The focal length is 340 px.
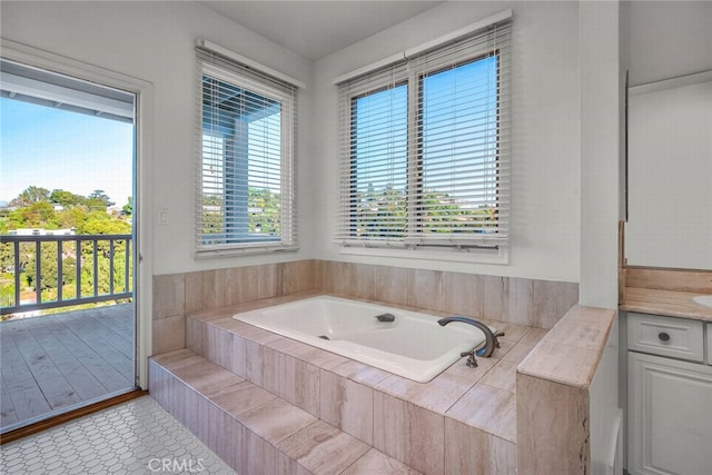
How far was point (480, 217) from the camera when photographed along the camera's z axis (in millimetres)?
2240

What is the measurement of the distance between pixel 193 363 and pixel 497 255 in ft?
6.73

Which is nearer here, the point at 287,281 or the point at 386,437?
the point at 386,437

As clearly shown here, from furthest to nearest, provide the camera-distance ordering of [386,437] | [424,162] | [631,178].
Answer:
[424,162]
[631,178]
[386,437]

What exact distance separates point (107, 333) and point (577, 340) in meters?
3.96

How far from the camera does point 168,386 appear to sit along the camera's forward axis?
6.61 feet

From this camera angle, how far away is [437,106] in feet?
8.04

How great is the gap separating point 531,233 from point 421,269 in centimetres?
80

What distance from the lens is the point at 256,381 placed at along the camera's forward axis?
1.83 meters

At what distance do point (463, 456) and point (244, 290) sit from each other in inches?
82.7

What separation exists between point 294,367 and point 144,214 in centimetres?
143

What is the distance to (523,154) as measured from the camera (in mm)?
2109

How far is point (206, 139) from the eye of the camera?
252cm

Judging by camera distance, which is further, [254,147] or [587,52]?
[254,147]

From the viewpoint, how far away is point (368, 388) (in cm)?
133

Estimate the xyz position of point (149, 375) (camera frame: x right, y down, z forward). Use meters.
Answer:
(-1.33, 0.89, 2.21)

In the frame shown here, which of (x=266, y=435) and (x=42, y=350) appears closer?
(x=266, y=435)

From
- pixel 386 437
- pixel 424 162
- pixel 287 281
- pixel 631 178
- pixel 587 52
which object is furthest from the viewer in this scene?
pixel 287 281

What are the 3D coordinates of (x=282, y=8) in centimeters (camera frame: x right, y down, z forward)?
(-54, -167, 249)

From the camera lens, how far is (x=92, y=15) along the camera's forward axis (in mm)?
1965

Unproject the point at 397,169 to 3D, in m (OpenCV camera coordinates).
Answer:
(0.33, -0.54, 2.70)

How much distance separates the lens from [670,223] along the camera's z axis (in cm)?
194

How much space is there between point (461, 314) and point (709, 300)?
1.23 metres
